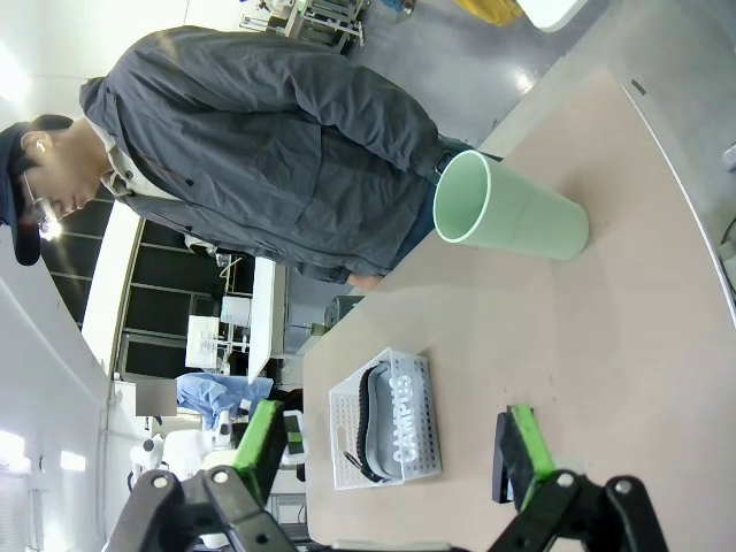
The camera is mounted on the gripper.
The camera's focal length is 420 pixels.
Which is nearer in depth, the basket at <407, 416> or the spot at <35, 468>?
=> the basket at <407, 416>
Let me know the depth of the spot at <461, 506>.
=> 533 mm
How much farther from the viewer is the spot at <63, 363> than the spot at <416, 288>?
=> 2509 mm
How far back from the lens is the spot at <459, 427>?
=> 570 mm
Please report the distance between the lens and the spot at <147, 62>.
=> 509 mm
Give me the direct distance from the basket at <407, 416> to the spot at <35, 468>.
=> 3472 mm
